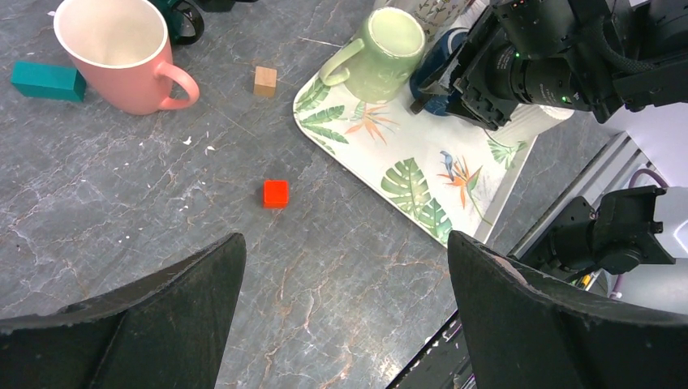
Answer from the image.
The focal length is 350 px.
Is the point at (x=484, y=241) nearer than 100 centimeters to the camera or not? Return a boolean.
true

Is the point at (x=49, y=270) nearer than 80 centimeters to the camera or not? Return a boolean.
true

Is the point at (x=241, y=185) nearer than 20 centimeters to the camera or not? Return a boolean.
false

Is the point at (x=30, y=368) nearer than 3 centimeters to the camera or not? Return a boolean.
false

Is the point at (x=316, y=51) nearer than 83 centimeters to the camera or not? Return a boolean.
true

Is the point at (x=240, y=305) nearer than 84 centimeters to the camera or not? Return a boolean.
true

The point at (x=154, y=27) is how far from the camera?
approx. 32.4 centimeters

